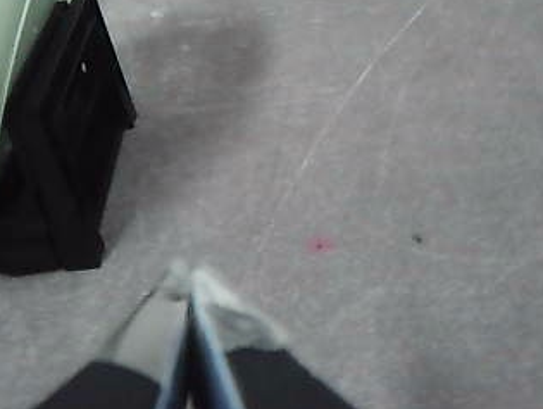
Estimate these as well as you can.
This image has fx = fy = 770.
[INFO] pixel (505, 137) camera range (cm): 34.3
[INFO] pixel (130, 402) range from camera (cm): 8.7
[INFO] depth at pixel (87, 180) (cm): 34.0
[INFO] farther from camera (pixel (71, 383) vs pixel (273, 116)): pixel (273, 116)
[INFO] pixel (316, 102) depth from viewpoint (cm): 39.2
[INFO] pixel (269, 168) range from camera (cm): 35.8
